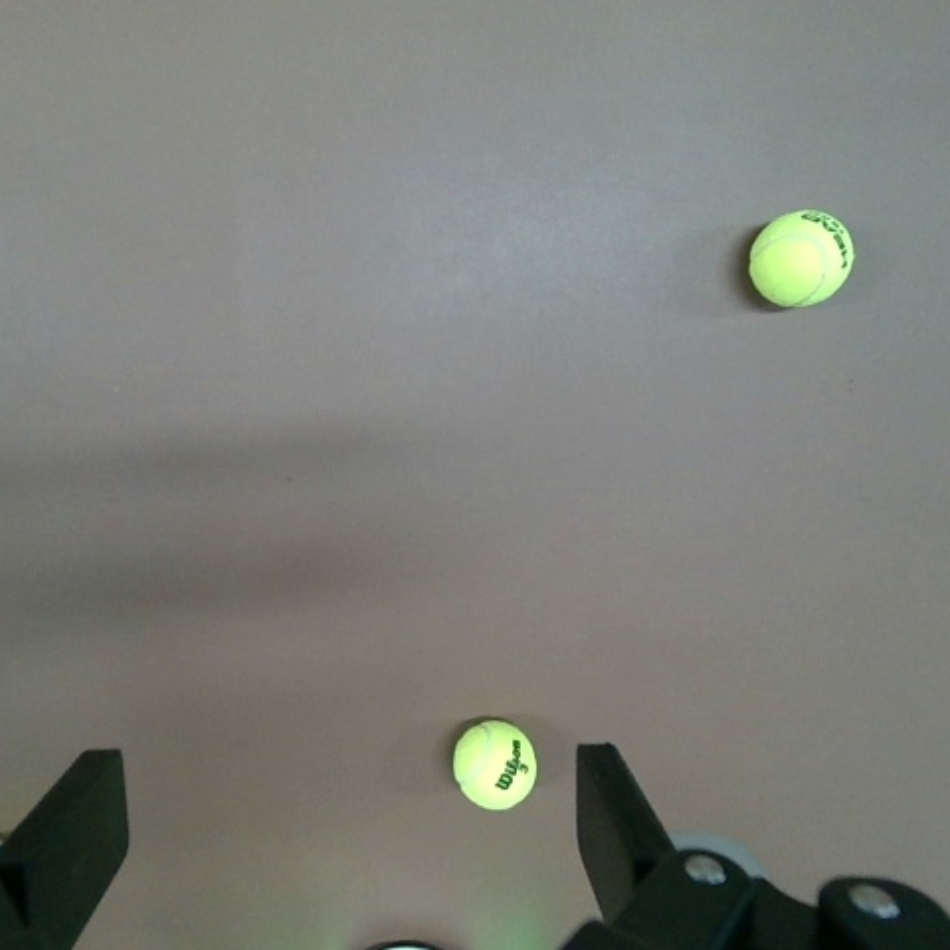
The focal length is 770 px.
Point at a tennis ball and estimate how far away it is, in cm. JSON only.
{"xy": [804, 252], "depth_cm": 52.1}
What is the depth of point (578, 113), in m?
0.561
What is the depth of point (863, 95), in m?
0.553
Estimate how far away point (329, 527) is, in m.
0.628
